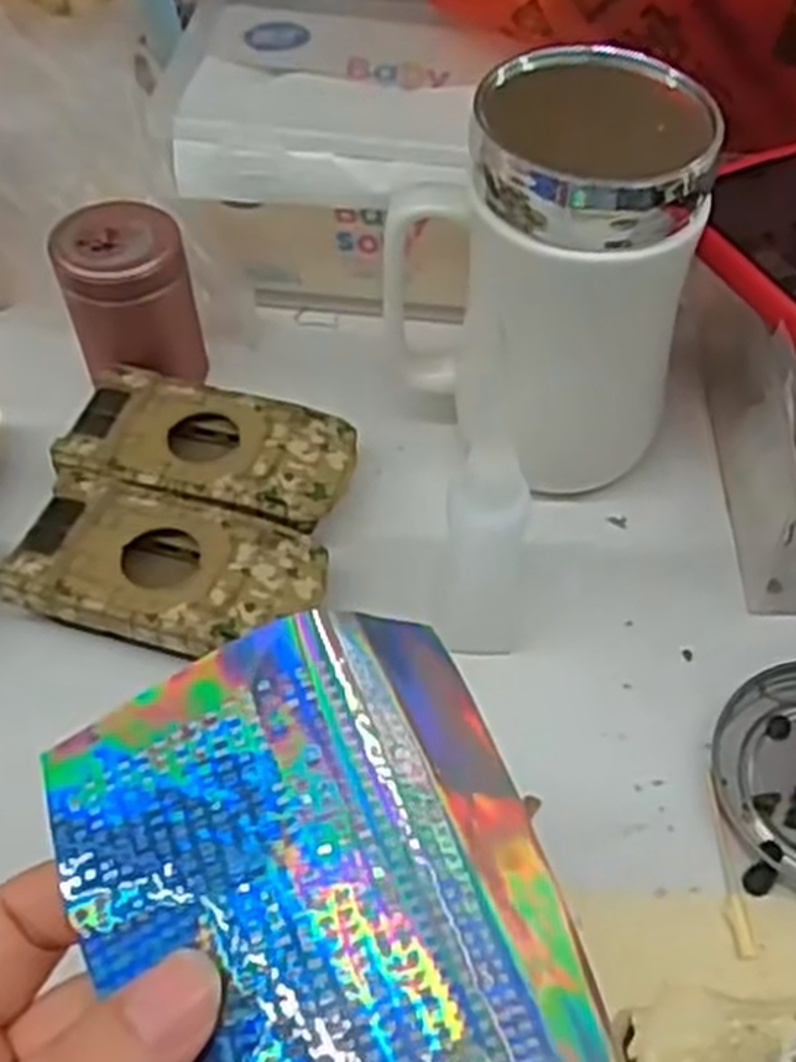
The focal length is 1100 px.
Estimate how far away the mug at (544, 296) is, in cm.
37.7
